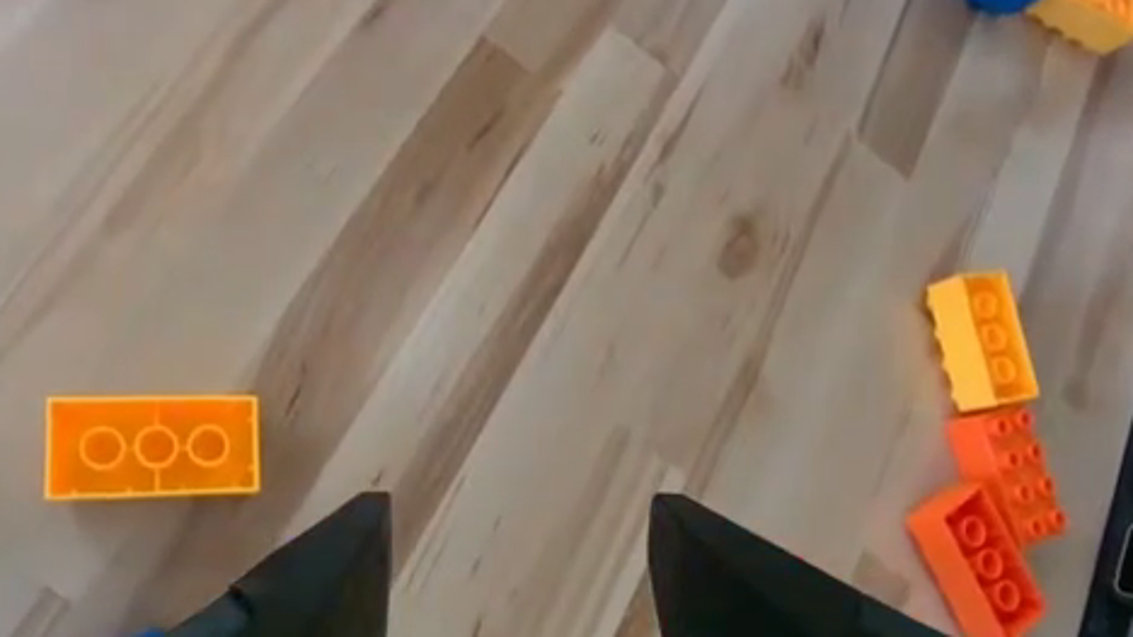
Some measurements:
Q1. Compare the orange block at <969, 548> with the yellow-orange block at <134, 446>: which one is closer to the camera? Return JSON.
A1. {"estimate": "yellow-orange block"}

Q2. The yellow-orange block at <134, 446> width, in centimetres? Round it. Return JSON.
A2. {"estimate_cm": 3}

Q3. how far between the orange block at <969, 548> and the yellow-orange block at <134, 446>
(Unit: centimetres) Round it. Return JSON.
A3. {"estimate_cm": 35}

